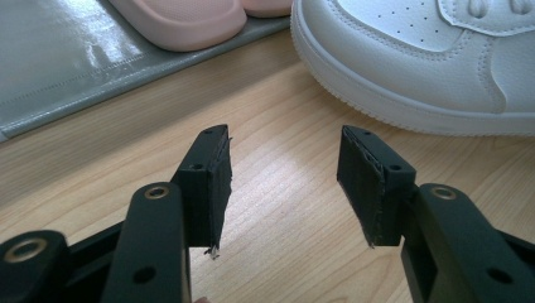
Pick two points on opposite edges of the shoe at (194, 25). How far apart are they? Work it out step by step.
Physical span: about 8.9 cm
Opposite edges: (133, 25), (244, 25)
Span in pixels = 244 - 133 = 111 px
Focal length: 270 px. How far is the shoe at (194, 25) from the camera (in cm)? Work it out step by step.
Depth = focal length * physical span / span in pixels = 270 * 8.9 / 111 = 21.6 cm
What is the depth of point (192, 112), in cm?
20.2
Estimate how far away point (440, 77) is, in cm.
18.0
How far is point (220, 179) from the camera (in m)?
0.089
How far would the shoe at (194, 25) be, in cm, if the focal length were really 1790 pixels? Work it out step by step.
Depth = focal length * physical span / span in pixels = 1790 * 8.9 / 111 = 143.5 cm
